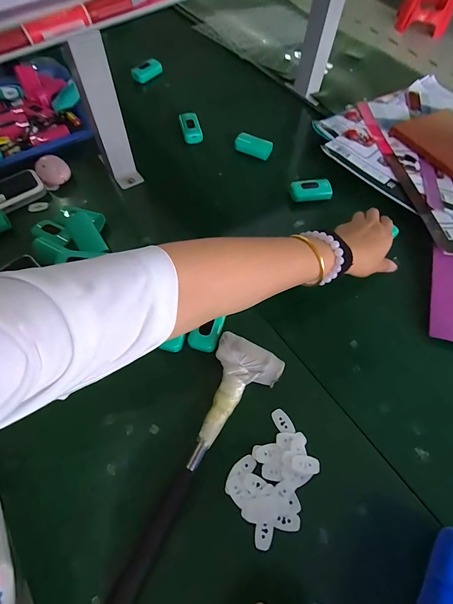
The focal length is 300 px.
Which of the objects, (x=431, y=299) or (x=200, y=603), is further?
(x=431, y=299)

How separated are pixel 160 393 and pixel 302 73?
2.223ft

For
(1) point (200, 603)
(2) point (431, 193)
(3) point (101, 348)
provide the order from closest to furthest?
(3) point (101, 348)
(1) point (200, 603)
(2) point (431, 193)

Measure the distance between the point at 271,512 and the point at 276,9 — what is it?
1280 millimetres

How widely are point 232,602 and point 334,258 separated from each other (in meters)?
0.382

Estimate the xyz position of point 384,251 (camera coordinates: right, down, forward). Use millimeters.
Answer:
(205, -65, 393)

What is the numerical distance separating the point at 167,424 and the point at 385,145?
0.618 meters

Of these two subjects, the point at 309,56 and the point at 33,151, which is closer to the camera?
the point at 33,151

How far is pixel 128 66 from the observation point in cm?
66.1

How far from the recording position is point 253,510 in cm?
30.1

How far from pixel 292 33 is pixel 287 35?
19 millimetres

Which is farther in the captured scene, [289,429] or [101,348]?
[289,429]

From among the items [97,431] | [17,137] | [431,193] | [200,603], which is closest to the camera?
[200,603]

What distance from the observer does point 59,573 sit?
332mm

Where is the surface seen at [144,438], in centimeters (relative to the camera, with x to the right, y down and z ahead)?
(-11.7, 19.4, 42.9)

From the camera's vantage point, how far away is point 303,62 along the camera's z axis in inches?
24.05

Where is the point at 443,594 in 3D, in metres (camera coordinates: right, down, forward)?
(0.186, 0.251, 0.259)

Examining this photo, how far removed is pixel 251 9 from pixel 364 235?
933mm

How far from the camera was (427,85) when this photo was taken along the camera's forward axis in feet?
2.206

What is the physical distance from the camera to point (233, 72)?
0.675 meters

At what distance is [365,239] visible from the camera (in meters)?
0.381

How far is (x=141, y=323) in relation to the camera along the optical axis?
218 millimetres

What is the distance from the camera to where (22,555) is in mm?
329
